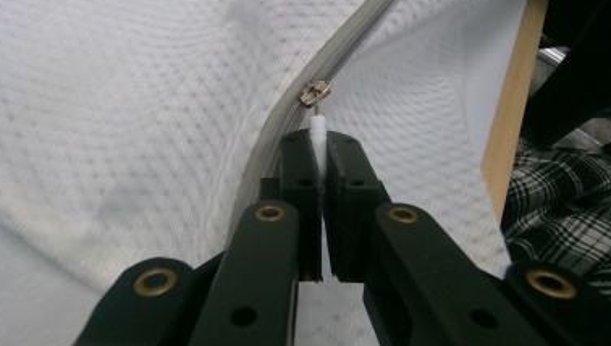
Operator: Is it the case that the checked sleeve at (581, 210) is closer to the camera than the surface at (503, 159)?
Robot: Nope
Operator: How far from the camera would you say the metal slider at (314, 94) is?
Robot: 0.132 m
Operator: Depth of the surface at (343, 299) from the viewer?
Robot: 0.141 m
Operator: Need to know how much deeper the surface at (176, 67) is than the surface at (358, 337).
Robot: 0.022 m
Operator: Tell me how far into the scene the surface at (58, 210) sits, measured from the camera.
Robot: 0.122 m
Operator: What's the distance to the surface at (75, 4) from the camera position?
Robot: 0.160 m
